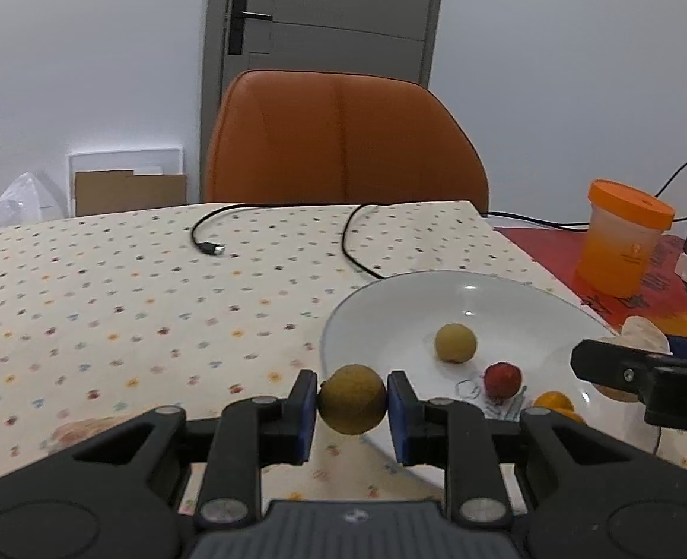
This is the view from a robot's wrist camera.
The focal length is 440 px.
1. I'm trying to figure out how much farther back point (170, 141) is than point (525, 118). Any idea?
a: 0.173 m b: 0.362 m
b: 0.362 m
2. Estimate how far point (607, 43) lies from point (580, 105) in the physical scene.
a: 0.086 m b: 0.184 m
b: 0.184 m
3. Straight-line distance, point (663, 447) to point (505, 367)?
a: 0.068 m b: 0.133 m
b: 0.133 m
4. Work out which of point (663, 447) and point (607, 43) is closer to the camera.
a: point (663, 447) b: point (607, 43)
a: point (663, 447)
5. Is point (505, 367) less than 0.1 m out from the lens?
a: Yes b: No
b: No
